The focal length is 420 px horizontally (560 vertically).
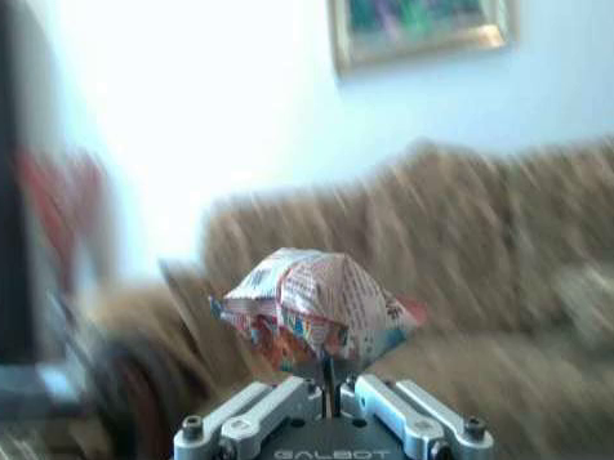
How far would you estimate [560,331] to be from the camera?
133.0 centimetres

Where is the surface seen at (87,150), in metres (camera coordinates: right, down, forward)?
(-1.096, -0.298, 2.056)

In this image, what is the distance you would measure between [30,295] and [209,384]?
4.154 feet

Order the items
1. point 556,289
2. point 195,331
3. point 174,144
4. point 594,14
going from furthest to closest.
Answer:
point 174,144 > point 594,14 > point 556,289 > point 195,331

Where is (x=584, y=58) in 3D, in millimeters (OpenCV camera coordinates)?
(1088, -504, 1662)

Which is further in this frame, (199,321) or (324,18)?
(324,18)

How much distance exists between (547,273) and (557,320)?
0.397ft

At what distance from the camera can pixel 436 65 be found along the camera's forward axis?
5.814ft

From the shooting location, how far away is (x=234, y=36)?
6.478ft

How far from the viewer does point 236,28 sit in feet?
6.468

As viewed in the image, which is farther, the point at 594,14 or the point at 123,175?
the point at 123,175

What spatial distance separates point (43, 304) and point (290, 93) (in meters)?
1.313

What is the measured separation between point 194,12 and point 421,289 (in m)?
1.447

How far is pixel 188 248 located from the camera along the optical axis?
79.16 inches

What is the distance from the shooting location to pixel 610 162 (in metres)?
1.374

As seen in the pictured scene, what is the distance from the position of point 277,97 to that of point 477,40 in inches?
33.95

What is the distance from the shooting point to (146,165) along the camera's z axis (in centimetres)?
205.7

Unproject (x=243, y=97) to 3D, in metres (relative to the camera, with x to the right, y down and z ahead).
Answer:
(-0.300, -0.464, 1.959)

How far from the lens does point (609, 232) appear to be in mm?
1353

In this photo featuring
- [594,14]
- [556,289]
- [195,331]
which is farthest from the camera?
[594,14]

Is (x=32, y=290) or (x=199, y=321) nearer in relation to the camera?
(x=199, y=321)

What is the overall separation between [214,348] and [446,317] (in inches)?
30.30

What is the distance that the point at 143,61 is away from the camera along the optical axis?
81.61 inches
